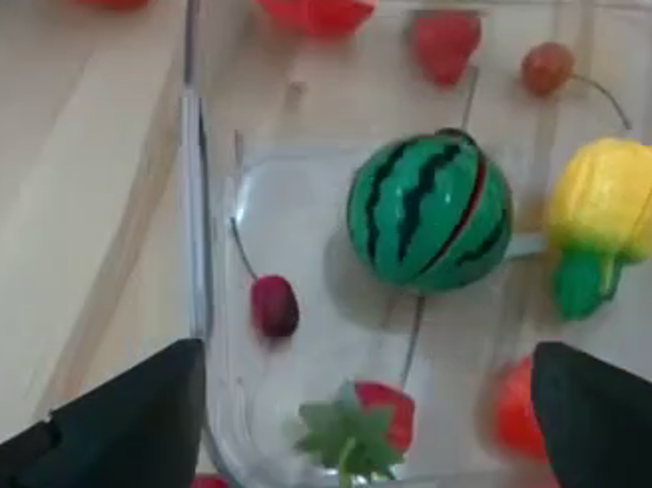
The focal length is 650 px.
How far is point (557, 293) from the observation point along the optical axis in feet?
0.891

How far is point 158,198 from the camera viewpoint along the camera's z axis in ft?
0.905

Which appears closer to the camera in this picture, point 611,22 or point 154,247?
point 154,247

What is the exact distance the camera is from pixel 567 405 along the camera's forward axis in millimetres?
94

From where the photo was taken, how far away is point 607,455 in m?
0.084

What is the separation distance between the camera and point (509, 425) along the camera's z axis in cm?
24.1

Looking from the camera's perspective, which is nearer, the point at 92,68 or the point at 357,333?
the point at 357,333

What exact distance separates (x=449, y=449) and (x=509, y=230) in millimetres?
90

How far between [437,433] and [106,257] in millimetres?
151

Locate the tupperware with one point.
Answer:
[202,249]

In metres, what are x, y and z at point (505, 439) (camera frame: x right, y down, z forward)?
(0.068, 0.074, 0.244)

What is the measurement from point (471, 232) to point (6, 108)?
0.206m

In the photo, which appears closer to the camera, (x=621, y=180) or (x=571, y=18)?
(x=621, y=180)

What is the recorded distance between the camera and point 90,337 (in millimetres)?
249

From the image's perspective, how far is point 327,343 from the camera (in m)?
0.264

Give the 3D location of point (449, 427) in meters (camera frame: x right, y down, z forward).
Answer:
(0.049, 0.074, 0.259)

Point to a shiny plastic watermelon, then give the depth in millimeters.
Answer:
[429,212], 225 millimeters

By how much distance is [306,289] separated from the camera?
10.68 inches

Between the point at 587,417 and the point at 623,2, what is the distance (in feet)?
1.129
